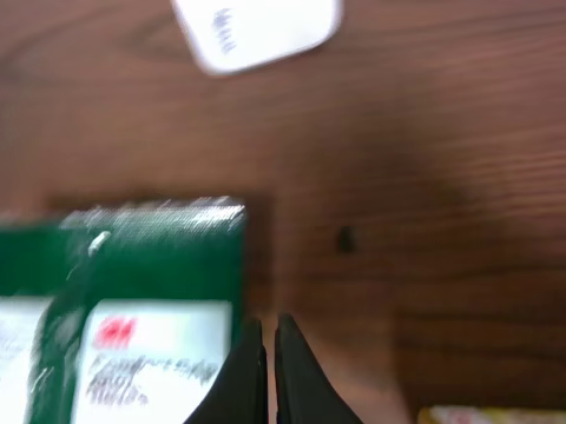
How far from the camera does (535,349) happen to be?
18.1cm

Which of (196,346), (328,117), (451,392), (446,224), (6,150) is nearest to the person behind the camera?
(196,346)

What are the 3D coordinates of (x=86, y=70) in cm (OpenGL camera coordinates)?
(-14.6, 10.6, -27.5)

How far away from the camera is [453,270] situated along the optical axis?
0.197m

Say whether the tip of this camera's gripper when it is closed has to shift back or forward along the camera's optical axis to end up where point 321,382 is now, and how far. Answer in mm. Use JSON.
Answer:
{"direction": "back", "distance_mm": 32}

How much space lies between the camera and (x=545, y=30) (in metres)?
0.240

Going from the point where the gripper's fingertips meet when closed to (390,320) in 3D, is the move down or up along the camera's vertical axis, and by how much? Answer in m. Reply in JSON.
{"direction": "down", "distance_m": 0.019}

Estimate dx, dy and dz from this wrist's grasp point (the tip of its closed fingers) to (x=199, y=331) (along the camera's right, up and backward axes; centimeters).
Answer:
(-2.8, -1.4, -5.9)

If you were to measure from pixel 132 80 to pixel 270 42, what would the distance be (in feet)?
0.345

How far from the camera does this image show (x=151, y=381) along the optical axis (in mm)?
148

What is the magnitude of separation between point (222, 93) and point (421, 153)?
13.1 cm

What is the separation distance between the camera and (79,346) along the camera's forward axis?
0.154 meters

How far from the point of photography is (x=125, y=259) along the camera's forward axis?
0.167 meters

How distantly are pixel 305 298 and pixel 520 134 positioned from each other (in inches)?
5.89

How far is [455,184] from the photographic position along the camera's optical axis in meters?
0.212

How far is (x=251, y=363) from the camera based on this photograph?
0.069m

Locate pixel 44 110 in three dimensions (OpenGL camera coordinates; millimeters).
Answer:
(-173, 74, -266)

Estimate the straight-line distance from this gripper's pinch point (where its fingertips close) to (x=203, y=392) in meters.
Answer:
0.067

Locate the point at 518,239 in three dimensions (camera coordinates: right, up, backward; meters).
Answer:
(0.118, -0.014, -0.199)

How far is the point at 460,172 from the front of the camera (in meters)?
0.214

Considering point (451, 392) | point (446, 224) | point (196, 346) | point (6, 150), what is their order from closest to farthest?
point (196, 346)
point (451, 392)
point (446, 224)
point (6, 150)

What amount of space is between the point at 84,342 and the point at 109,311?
1.5 cm

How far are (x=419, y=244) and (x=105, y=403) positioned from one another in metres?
0.162

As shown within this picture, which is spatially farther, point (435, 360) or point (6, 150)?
point (6, 150)

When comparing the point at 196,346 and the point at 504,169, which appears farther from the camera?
the point at 504,169

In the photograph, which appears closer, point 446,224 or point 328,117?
point 446,224

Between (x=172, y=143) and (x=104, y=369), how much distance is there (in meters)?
0.142
